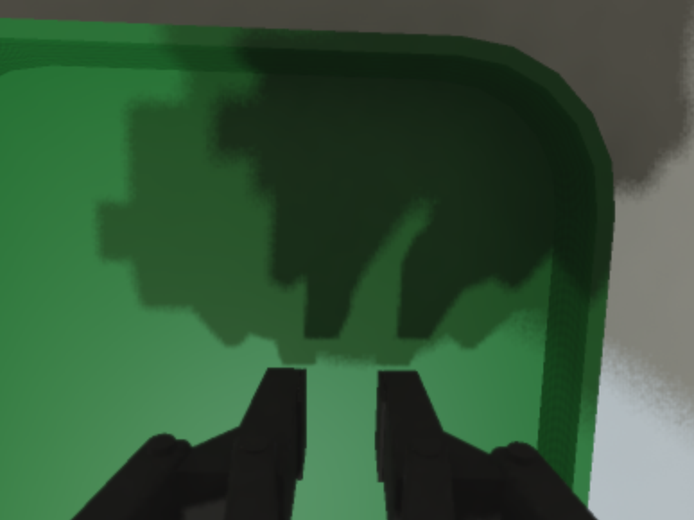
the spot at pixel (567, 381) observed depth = 140 millimeters
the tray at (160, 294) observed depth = 152 millimeters
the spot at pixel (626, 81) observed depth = 153 millimeters
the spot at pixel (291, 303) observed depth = 153 millimeters
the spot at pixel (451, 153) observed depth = 150 millimeters
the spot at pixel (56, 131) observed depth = 148 millimeters
